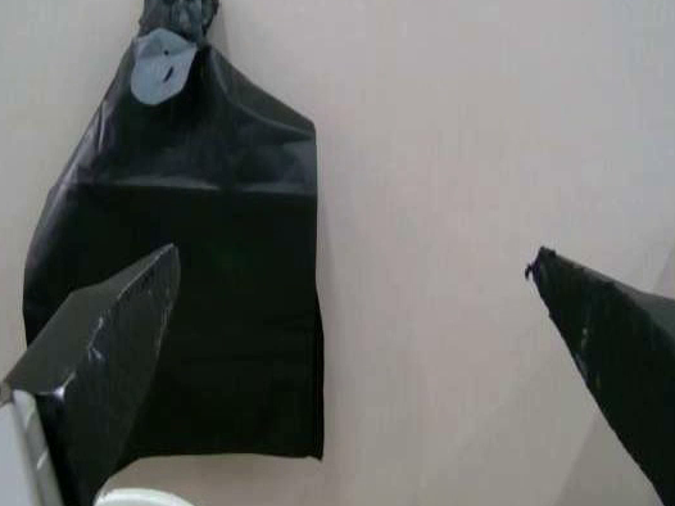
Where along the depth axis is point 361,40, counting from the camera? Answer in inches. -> 18.2in
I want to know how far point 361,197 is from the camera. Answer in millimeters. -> 501mm
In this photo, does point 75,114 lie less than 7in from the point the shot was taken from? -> no
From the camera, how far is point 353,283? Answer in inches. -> 20.6in
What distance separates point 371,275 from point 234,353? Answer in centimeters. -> 18.1cm
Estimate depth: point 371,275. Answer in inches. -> 20.6in
